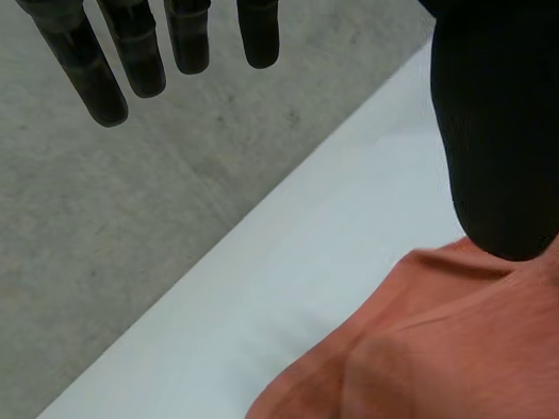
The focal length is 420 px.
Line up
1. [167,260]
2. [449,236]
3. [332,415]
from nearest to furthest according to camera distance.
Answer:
1. [332,415]
2. [449,236]
3. [167,260]

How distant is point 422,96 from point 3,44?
59.9 cm

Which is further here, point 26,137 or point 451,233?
point 26,137

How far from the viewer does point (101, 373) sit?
1.876 feet

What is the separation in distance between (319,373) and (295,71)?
1.852 feet

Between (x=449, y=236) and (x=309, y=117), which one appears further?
(x=309, y=117)

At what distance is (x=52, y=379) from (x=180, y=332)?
243mm

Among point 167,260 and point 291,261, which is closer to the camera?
point 291,261

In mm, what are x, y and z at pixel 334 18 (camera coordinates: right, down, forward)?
(103, -356, 774)

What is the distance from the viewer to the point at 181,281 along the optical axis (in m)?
0.662

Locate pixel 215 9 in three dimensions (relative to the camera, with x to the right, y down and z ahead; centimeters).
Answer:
(-10.4, -32.6, 66.9)

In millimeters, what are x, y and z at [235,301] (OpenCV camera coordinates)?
(-52, 109, 494)

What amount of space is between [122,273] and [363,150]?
16.12 inches

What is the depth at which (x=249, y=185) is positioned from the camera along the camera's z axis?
2.367 feet

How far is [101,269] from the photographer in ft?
2.034

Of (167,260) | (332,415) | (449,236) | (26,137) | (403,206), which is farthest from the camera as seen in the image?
(167,260)

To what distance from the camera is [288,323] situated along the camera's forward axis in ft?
1.301

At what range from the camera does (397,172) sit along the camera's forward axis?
0.497 meters

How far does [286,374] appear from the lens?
1.101 ft

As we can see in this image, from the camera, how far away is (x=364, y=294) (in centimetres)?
36.5

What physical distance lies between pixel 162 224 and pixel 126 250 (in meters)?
0.067

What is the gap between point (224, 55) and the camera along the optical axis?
0.682m

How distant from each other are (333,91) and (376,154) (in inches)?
10.09
